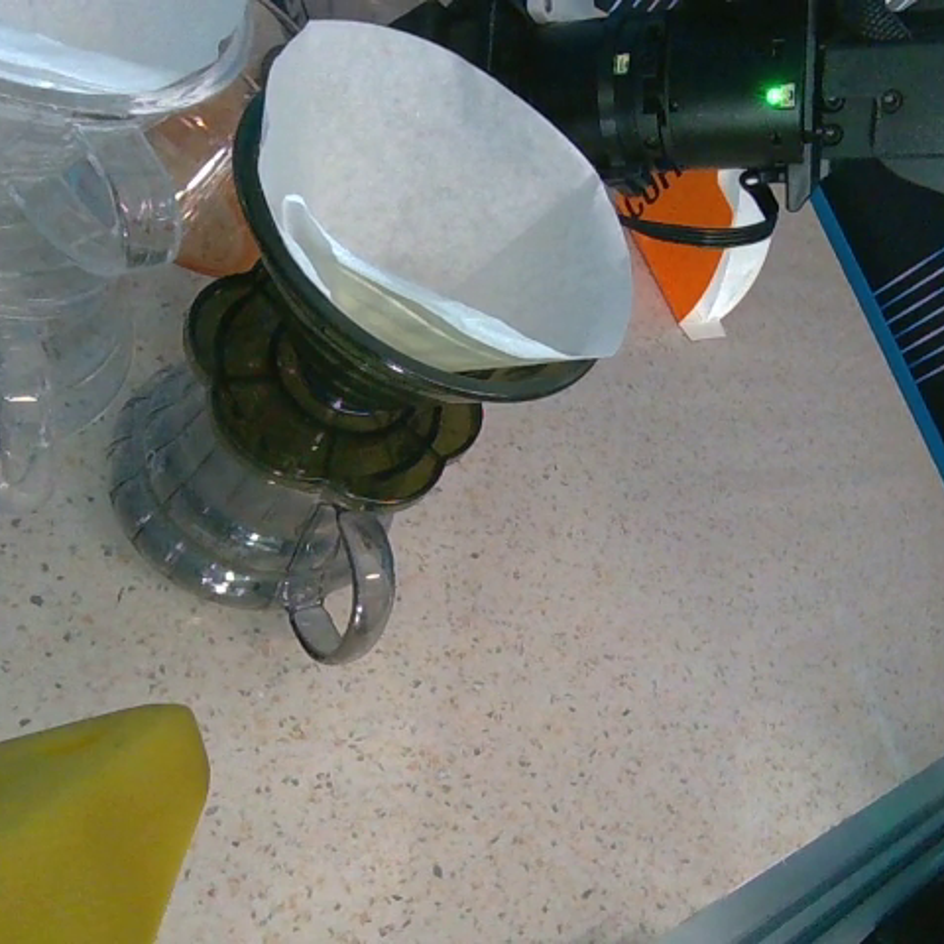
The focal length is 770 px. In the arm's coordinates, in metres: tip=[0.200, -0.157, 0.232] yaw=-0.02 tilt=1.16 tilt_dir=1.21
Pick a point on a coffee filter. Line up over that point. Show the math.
Coffee filter: pixel (433, 219)
Where the gripper would land: (158, 872)
Offset right in the picture ≈ -0.001 m
Offset up in the picture ≈ 0.167 m
Picture right, in the arm's axes = (cos(yaw), sin(yaw)) = (cos(-0.02), sin(-0.02)) = (1.000, -0.020)
Picture up, in the arm's axes = (-sin(yaw), cos(yaw)) = (0.020, 1.000)
Move = offset right * picture right + offset up * picture up = -0.001 * (1.000, -0.020) + 0.167 * (0.020, 1.000) = (0.002, 0.167) m
Goal = tip + move = (0.200, -0.157) + (0.002, 0.167) = (0.202, 0.010) m
Distance to move = sqrt(0.002^2 + 0.167^2) = 0.167 m
Lined up before moving (within 0.02 m)? 0.167 >= 0.02, so no
